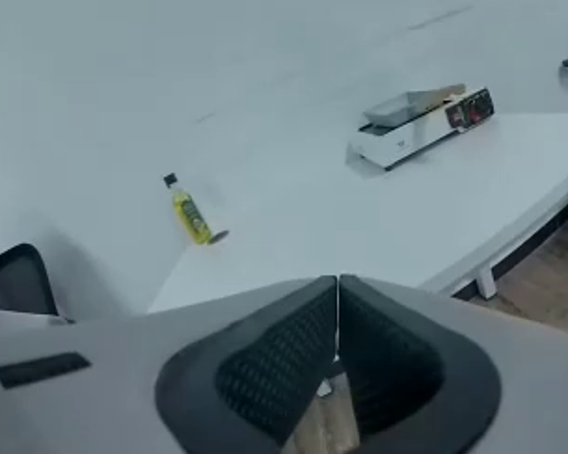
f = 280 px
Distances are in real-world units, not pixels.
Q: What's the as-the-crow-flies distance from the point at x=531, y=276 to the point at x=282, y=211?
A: About 42.1 in, straight-line.
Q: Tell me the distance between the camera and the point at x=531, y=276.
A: Roughly 37.0 in from the viewpoint.
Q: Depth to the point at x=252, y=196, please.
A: 34.7 in, roughly.
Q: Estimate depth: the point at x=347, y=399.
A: About 43.3 in from the camera.
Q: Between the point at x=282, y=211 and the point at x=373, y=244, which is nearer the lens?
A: I'd say the point at x=373, y=244.
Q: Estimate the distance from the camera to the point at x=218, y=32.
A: About 27.6 in.
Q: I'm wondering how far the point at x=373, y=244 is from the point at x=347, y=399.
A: Somewhere around 37.9 in.
